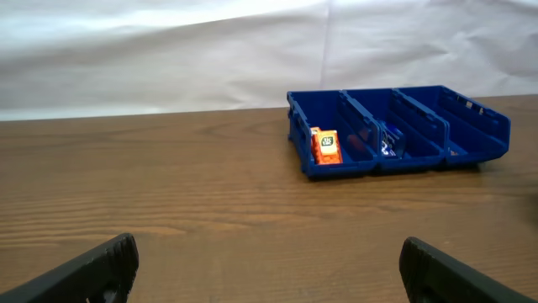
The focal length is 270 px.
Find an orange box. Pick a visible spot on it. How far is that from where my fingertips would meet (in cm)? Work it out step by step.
Where the fingertips would meet: at (263, 253), depth: about 9.6 cm
Orange box: at (325, 143), depth: about 40.0 cm
Ahead = object depth - fingertip depth = 40.0 - 9.6 = 30.4 cm
Right of the fingertips: about 9.2 cm
Down from the fingertips: about -4.9 cm
Straight-line distance = sqrt(ahead^2 + right^2 + down^2) = sqrt(30.4^2 + 9.2^2 + (-4.9)^2) = 32.1 cm
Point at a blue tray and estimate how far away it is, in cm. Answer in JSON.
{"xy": [456, 131], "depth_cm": 46.7}
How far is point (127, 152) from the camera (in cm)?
46.4
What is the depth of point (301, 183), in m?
0.39
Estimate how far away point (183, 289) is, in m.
0.26
